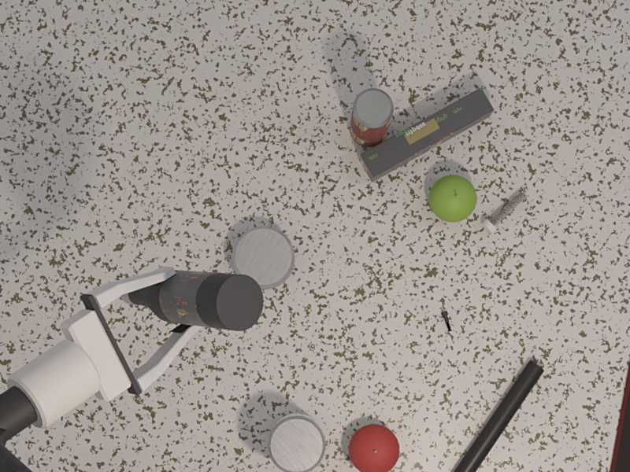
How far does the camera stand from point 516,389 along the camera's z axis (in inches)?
61.90

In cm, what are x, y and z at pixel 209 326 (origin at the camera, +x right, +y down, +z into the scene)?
(-11.3, 9.6, 124.3)

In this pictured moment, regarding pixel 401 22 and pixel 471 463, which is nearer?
pixel 471 463

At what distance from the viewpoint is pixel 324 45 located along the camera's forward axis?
65.11 inches

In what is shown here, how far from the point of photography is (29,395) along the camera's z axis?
1.17m

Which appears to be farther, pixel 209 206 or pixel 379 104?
pixel 209 206

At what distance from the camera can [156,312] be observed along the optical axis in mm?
1310

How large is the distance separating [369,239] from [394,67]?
0.25m

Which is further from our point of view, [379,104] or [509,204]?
[509,204]

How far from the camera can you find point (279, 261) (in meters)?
1.58

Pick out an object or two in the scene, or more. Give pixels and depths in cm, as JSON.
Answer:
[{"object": "box", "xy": [426, 134], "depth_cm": 159.4}]

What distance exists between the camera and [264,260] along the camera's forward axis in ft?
5.18

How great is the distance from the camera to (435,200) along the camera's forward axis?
5.173 feet

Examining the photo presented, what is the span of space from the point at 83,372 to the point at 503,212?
66.8 cm

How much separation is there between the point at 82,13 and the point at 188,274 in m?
0.56

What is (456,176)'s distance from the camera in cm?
158.4

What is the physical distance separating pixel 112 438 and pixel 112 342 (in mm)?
379

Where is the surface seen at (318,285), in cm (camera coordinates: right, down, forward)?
(0.5, 6.9, 161.2)
